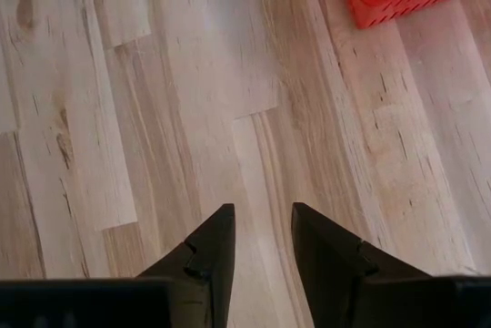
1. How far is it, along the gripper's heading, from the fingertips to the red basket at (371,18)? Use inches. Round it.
5
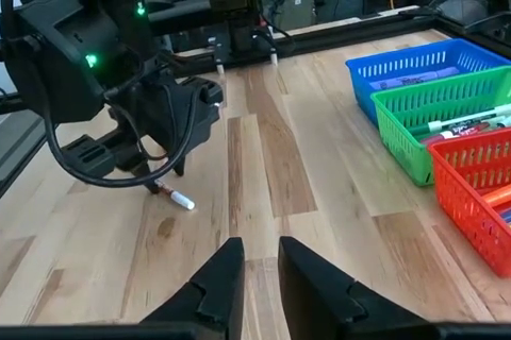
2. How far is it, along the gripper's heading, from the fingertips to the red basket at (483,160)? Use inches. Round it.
8
